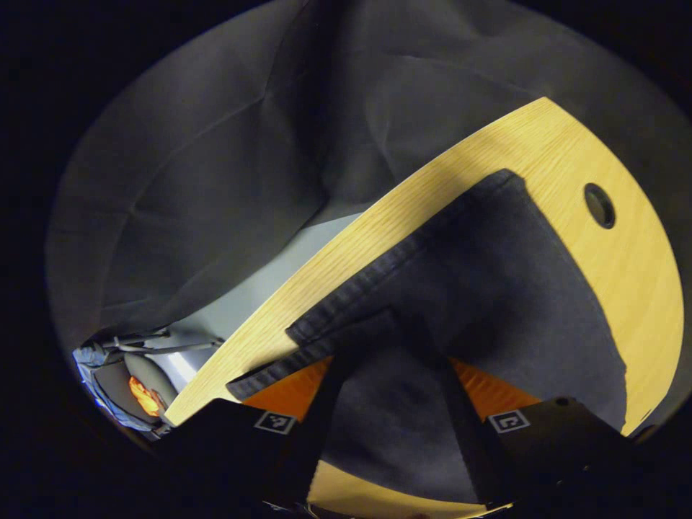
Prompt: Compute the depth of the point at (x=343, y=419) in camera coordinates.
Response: 14.0 cm.

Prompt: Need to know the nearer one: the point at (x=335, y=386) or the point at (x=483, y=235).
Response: The point at (x=335, y=386).

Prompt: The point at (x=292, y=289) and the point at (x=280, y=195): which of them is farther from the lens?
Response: The point at (x=280, y=195).

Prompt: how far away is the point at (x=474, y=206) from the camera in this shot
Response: 14.4 cm.

